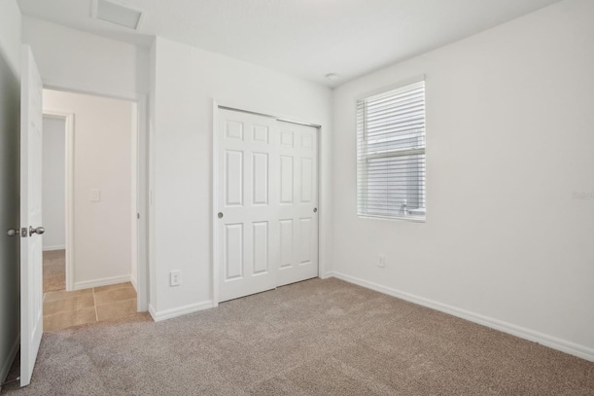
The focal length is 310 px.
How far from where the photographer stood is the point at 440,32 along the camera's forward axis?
101 inches

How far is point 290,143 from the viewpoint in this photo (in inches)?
143

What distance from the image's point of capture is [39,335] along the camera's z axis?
7.06 ft

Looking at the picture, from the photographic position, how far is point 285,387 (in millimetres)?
1747

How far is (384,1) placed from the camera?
2.14 metres

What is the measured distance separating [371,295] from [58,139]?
6.27m

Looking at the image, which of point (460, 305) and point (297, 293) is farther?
point (297, 293)

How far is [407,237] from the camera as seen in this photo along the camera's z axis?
123 inches

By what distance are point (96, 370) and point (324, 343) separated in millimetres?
1465

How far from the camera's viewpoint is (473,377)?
1.85m

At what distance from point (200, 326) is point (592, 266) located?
284cm

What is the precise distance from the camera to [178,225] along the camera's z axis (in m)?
2.75

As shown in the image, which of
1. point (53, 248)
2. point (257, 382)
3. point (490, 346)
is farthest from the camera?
point (53, 248)

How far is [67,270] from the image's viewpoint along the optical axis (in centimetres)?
348

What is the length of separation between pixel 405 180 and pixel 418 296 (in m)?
1.15

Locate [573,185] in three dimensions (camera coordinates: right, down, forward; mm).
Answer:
(1881, -87, 2122)

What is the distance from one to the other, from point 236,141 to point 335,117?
1407 millimetres

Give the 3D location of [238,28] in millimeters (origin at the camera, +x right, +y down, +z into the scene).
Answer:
(-474, -1374, 2504)

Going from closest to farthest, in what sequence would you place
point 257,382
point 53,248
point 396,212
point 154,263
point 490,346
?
point 257,382, point 490,346, point 154,263, point 396,212, point 53,248

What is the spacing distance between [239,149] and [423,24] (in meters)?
1.95

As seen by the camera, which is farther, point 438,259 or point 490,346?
point 438,259

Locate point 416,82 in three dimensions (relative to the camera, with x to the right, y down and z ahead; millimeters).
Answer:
(1162, -1126, 3012)
